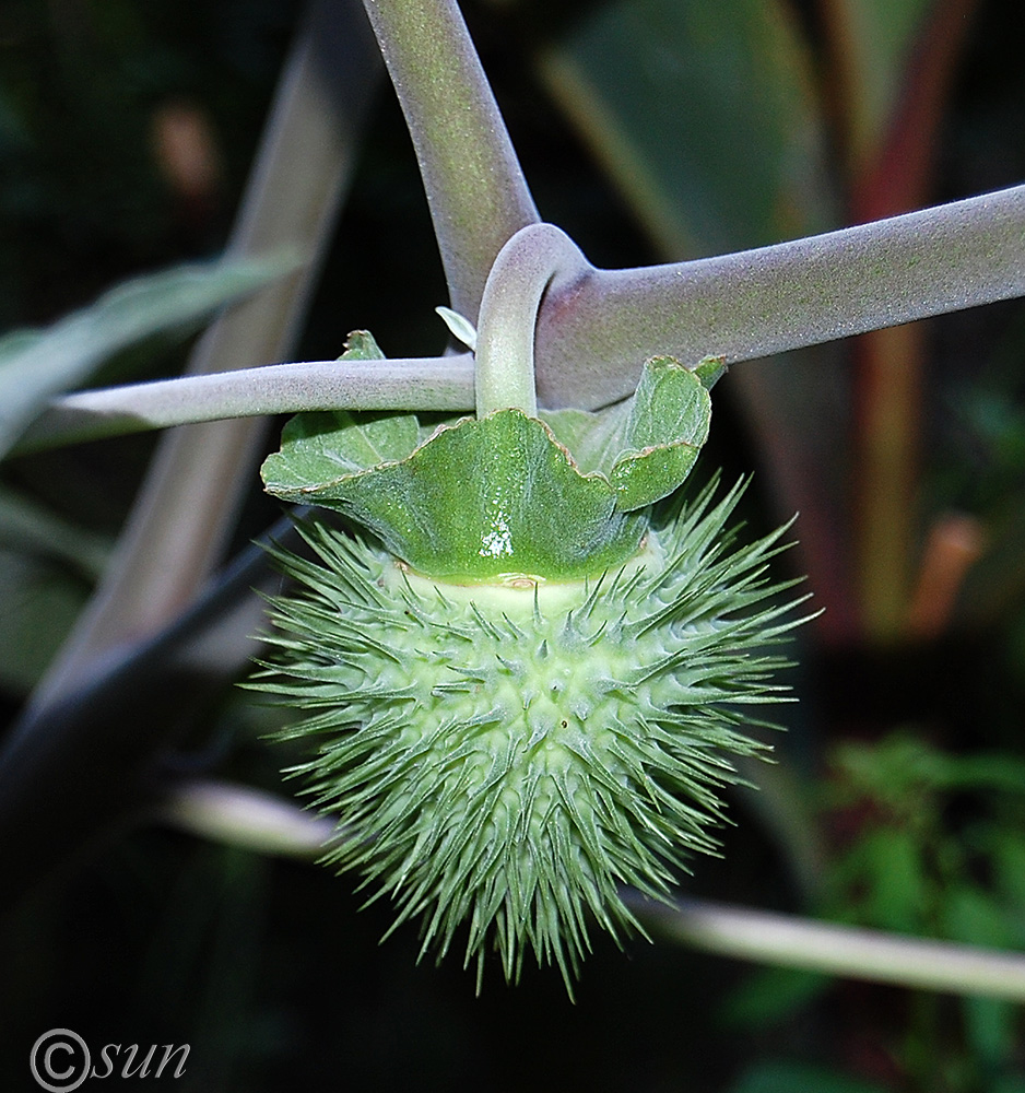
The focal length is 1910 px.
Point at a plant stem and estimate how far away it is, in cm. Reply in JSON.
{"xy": [255, 396], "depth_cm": 17.4}
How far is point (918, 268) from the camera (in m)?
0.172
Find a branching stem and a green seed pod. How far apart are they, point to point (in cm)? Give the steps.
Branching stem: at (519, 314), depth ≈ 17.2 cm
Green seed pod: at (521, 660), depth ≈ 17.9 cm
Difference in the image plane ≈ 3.2 cm
Depth difference = 17.9 − 17.2 = 0.7 cm
Straight-line distance = √(difference in the image plane² + depth difference²) = √(3.2² + 0.7²) = 3.3 cm
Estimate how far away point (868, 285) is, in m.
0.173
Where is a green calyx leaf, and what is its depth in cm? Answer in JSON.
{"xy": [502, 478], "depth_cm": 17.3}
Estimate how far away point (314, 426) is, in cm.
18.6
